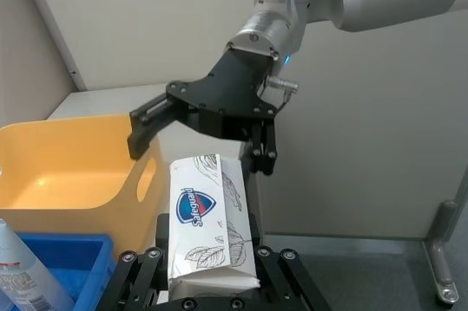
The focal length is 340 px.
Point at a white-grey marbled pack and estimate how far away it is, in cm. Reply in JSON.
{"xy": [207, 230], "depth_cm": 14.3}
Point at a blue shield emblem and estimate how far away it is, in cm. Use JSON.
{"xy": [194, 202], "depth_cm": 15.3}
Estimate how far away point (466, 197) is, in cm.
91.0
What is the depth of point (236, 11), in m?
0.713
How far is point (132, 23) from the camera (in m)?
0.770
